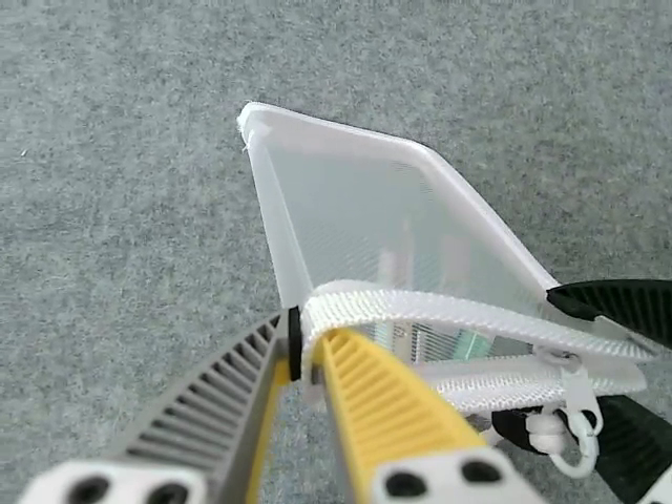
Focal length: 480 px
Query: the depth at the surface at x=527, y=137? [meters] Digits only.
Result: 0.325
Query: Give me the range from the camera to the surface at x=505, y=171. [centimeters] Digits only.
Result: 31.9
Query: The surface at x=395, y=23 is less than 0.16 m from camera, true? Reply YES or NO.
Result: NO
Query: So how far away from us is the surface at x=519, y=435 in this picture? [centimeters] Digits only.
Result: 16.5
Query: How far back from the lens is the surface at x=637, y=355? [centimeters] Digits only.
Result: 14.0
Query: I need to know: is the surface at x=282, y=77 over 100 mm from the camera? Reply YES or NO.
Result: YES
